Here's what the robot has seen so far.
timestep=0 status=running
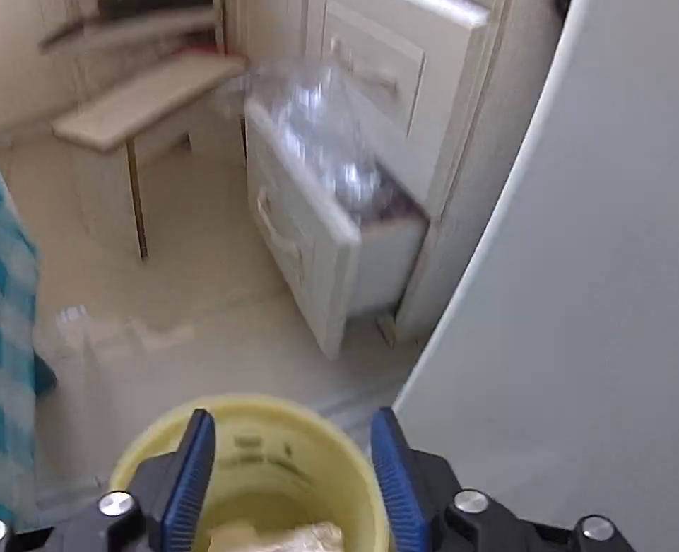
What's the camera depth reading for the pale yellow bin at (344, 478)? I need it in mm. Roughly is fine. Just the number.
354
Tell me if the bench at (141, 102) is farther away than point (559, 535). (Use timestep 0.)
Yep.
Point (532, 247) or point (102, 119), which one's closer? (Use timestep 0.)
point (532, 247)
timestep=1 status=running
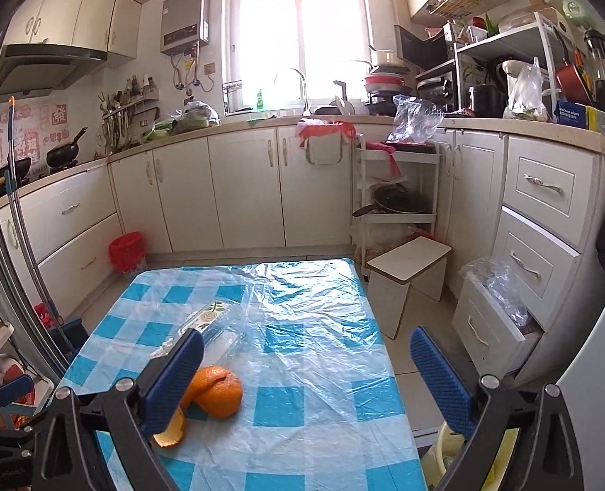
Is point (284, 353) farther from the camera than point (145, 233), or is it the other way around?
point (145, 233)
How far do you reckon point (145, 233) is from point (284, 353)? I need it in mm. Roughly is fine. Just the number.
1515
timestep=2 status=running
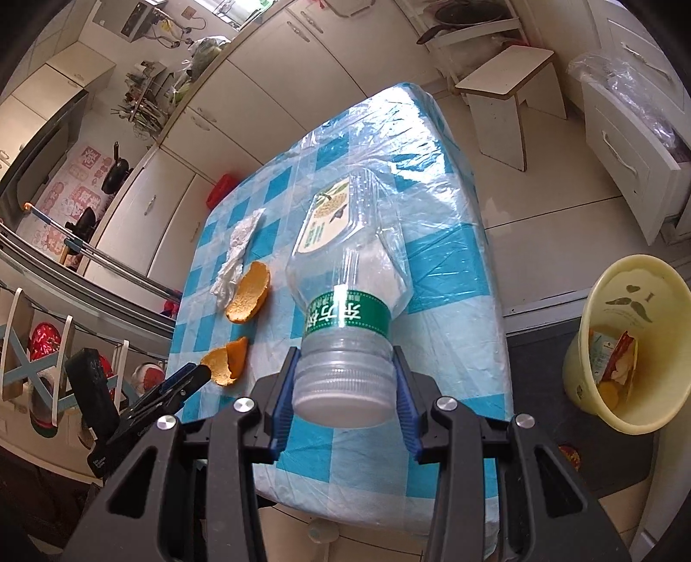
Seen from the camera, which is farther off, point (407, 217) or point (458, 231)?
point (407, 217)
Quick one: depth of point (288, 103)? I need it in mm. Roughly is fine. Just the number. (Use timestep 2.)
1043
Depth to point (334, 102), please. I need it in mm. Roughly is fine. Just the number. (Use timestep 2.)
1039
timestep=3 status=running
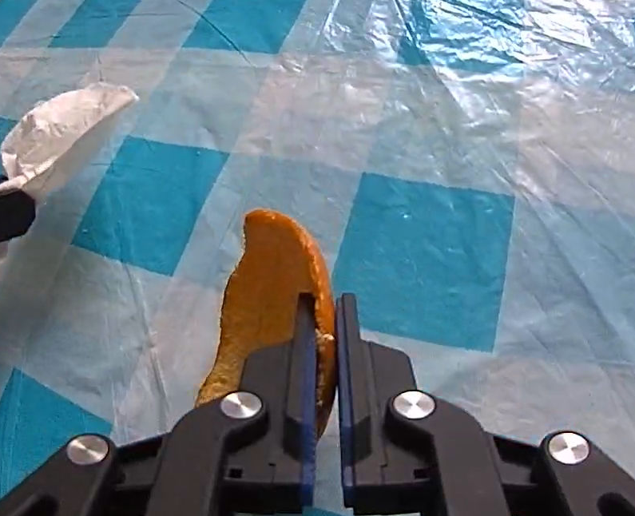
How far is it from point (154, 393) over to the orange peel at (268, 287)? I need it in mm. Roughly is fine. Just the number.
63
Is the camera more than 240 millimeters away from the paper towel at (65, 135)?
Nope.
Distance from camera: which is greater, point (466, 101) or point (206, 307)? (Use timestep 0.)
point (206, 307)
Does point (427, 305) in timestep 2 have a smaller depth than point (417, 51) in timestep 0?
Yep.
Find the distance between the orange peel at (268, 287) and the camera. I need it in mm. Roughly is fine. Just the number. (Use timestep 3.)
126
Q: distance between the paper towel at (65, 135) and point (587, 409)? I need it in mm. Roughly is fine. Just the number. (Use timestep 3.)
198
